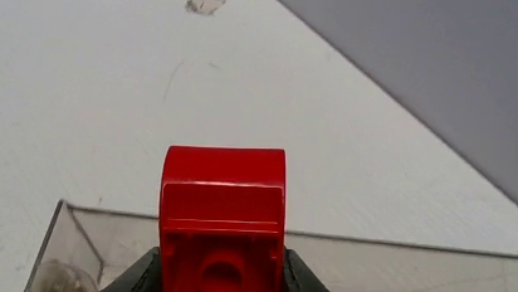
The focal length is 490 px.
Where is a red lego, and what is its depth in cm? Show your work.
Position in the image: (223, 195)
Edges: (160, 247), (282, 252)
Span in the image = √((282 − 160)² + (252 − 247)²) = 122 px
Physical span ≈ 3.1 cm
Depth = focal length × physical span ÷ span in the image = 490 × 3.1 ÷ 122 = 12.5 cm
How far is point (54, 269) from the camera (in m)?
0.217
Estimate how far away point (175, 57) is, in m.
0.362
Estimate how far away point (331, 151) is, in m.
0.314
